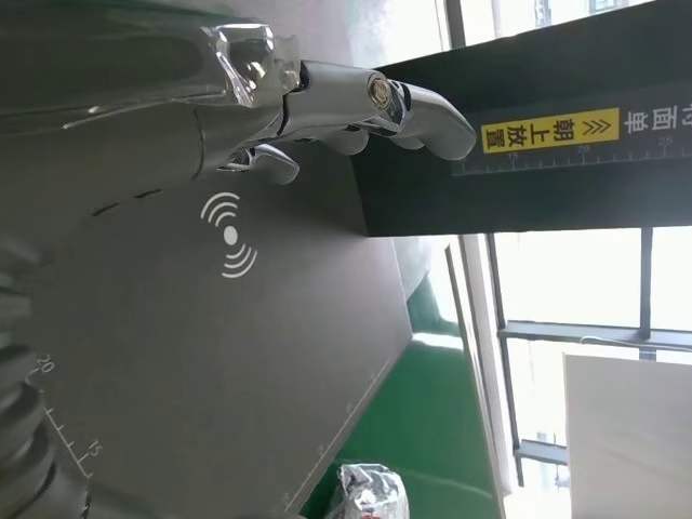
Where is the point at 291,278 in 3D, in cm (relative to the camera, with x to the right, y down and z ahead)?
(-3.9, 1.4, 33.7)

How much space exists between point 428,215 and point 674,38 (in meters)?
0.199

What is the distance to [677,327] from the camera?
2767 millimetres

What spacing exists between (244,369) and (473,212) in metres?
0.213

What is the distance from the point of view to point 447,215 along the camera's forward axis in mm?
386

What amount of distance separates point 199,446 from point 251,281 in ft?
0.329

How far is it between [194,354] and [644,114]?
30.5cm

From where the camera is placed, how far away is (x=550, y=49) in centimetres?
29.9

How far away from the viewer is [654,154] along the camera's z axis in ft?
0.955

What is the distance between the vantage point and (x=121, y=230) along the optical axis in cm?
21.6

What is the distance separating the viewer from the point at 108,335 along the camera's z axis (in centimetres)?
20.7

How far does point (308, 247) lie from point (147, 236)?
0.146 metres

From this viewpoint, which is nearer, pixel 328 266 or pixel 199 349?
pixel 199 349

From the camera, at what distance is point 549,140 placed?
320 mm

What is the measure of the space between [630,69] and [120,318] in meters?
0.319

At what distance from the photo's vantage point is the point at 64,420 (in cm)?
18.8

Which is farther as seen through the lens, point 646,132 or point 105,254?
point 646,132

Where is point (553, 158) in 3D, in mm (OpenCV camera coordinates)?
(146, -71, 324)

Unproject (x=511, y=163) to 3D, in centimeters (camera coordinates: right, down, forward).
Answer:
(12.2, -7.0, 34.0)

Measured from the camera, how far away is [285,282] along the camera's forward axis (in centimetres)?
33.1
